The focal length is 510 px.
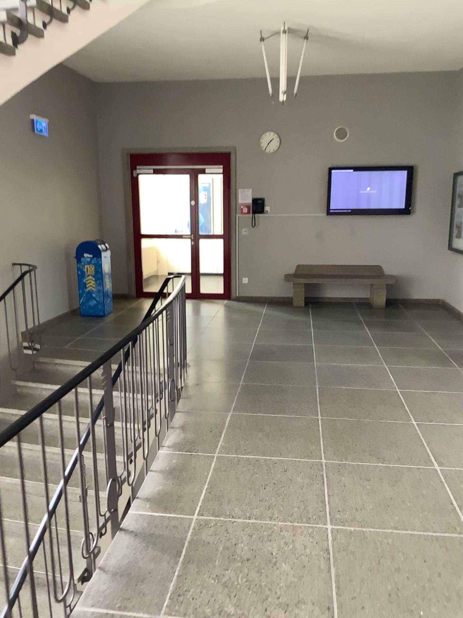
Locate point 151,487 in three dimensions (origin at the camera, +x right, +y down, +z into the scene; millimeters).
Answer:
(-450, 1061, 2949)

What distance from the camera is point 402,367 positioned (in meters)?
4.98

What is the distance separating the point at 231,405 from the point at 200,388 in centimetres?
46

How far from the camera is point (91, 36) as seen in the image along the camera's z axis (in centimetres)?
354

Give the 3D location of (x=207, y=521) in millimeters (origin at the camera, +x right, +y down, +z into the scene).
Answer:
(-118, 1118, 2629)

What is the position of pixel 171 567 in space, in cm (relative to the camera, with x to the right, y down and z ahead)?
(-27, 119, 231)

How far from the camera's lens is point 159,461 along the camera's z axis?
127 inches

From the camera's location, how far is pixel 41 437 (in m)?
2.46

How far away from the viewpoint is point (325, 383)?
4559mm

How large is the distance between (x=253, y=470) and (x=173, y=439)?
2.20 feet

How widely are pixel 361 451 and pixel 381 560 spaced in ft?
3.41

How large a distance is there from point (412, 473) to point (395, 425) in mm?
675

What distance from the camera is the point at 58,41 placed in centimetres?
329

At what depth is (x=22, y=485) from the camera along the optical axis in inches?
106

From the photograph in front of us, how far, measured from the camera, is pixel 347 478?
3.03 m

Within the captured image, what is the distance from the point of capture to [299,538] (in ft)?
8.18

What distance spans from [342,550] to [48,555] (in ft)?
4.40
